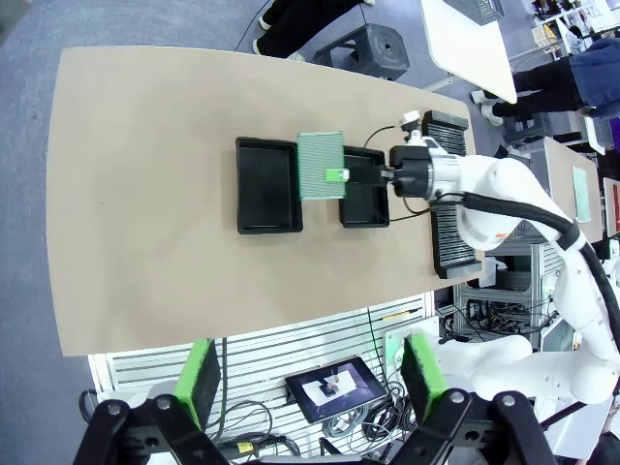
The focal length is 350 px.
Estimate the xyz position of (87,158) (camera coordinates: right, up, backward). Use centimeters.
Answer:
(-40.5, 14.4, -53.7)

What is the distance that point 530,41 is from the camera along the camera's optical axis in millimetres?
3610

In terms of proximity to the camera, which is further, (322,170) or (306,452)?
(306,452)

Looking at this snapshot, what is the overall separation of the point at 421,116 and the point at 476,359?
0.703 metres

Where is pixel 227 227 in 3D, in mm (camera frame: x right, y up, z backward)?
(-161, 20, -671)

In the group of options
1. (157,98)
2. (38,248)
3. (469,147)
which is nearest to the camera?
(157,98)

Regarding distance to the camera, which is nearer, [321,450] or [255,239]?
[255,239]

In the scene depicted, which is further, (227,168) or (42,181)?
(42,181)

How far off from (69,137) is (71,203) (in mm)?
125

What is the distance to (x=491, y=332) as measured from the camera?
1.987 meters

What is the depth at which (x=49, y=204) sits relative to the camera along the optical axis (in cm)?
50.2

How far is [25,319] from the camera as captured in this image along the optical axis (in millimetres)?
1086

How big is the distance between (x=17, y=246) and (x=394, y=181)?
1442 millimetres

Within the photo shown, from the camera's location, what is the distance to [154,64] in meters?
0.594

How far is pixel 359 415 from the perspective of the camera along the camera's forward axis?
967mm

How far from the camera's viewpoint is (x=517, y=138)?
2640mm

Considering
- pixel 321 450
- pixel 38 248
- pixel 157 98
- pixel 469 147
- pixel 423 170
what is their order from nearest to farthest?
pixel 423 170
pixel 157 98
pixel 321 450
pixel 469 147
pixel 38 248

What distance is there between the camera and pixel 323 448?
2.901ft

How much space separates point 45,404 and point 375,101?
1.749 meters

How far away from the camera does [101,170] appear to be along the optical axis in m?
0.551

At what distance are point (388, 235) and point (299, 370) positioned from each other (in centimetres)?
42.8

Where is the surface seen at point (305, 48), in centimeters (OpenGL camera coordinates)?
(-2.3, 105.3, -176.5)

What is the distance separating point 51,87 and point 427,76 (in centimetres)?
235.5
